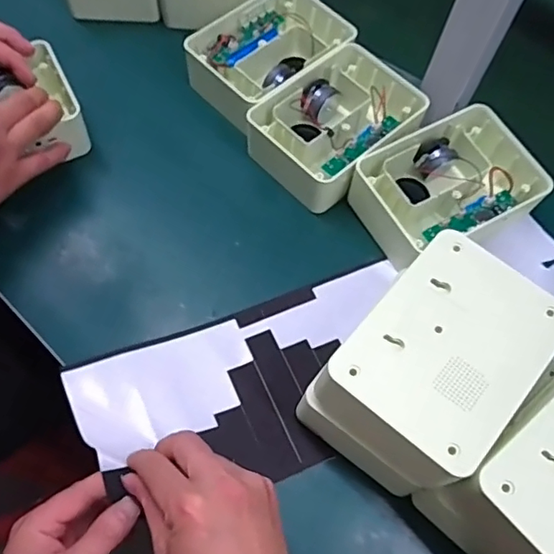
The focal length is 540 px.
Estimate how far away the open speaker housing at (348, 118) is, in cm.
51.7
